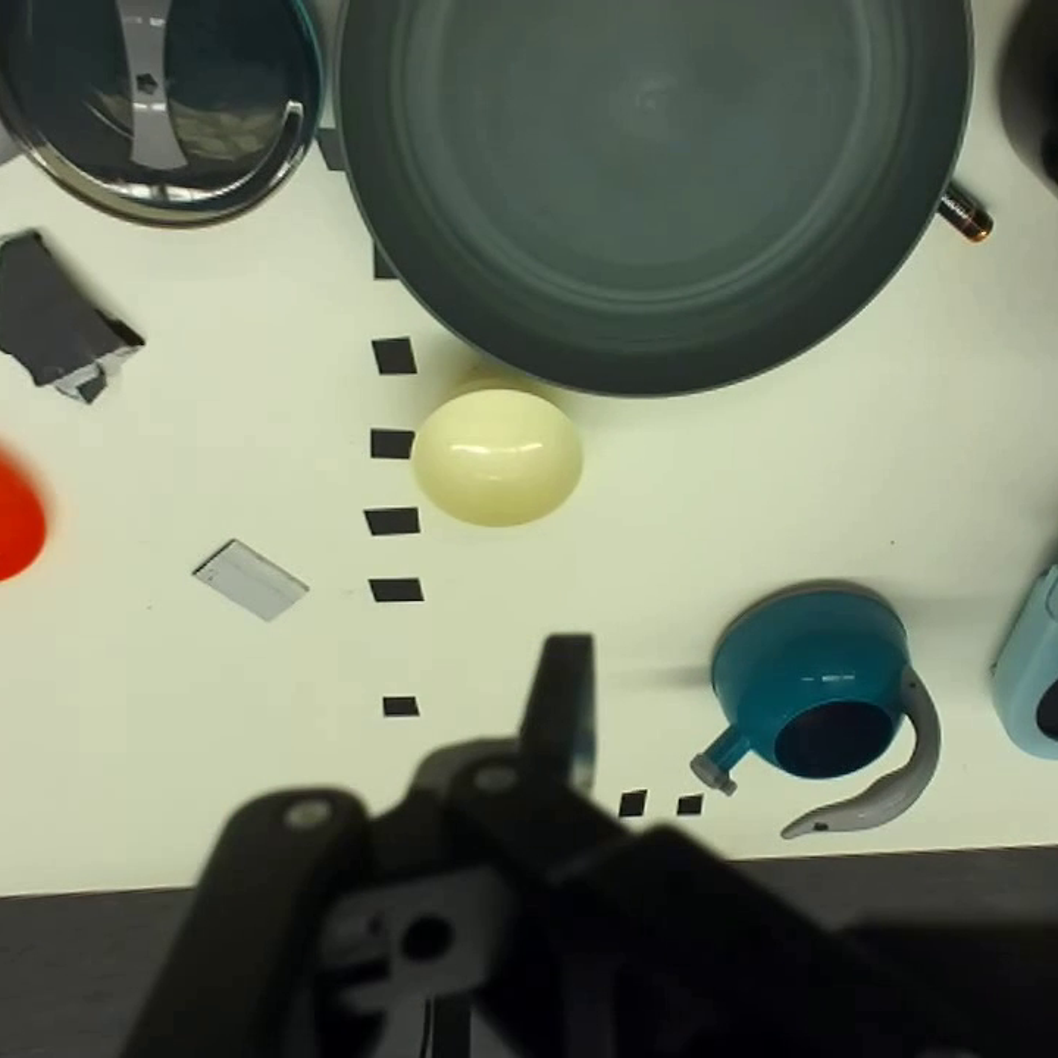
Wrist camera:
> How wide is the cream bowl where the fingers would close on it, in cm?
8.0
> How far does the lid lie from the point of view of this shot, in cm?
39.8
> Estimate the camera's range to the cream bowl. [cm]
53.1
